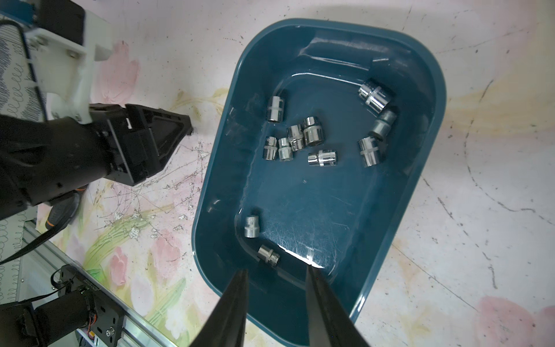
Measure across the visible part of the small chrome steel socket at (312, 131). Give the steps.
Real size ≈ 2.9 cm
Edge pixels: (310, 116), (315, 145)
Size in pixels = sqrt((315 - 310)^2 + (145 - 116)^2) = 29 px
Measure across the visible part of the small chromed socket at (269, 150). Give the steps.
Real size ≈ 2.6 cm
Edge pixels: (268, 159), (272, 136)
Size in pixels = sqrt((272 - 268)^2 + (159 - 136)^2) = 23 px
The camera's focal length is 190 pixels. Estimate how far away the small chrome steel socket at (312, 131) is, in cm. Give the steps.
Distance from the camera = focal length * real size / size in pixels = 190 * 2.9 / 29 = 19.0 cm
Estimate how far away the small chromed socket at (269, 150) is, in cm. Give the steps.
Distance from the camera = focal length * real size / size in pixels = 190 * 2.6 / 23 = 21.5 cm
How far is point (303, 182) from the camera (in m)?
0.225
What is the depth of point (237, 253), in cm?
24.1
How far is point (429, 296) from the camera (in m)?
0.184
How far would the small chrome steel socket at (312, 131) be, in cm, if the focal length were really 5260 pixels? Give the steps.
Distance from the camera = focal length * real size / size in pixels = 5260 * 2.9 / 29 = 526.0 cm
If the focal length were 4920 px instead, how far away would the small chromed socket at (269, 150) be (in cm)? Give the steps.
Distance from the camera = focal length * real size / size in pixels = 4920 * 2.6 / 23 = 556.2 cm
